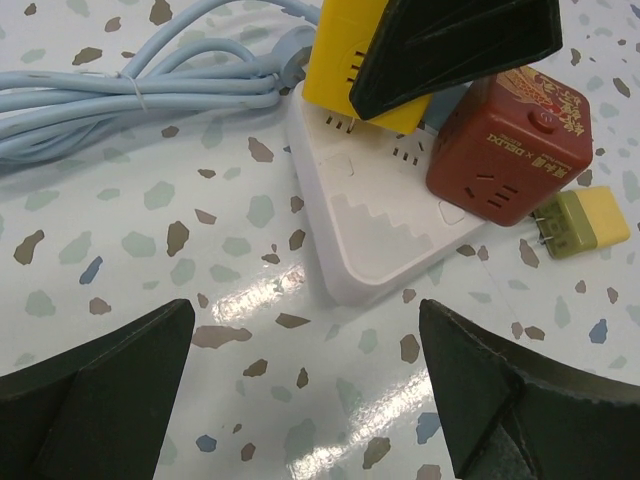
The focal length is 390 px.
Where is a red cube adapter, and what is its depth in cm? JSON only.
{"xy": [514, 142], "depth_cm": 17.0}
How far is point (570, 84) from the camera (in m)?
0.318
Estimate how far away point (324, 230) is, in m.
0.197
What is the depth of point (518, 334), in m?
0.240
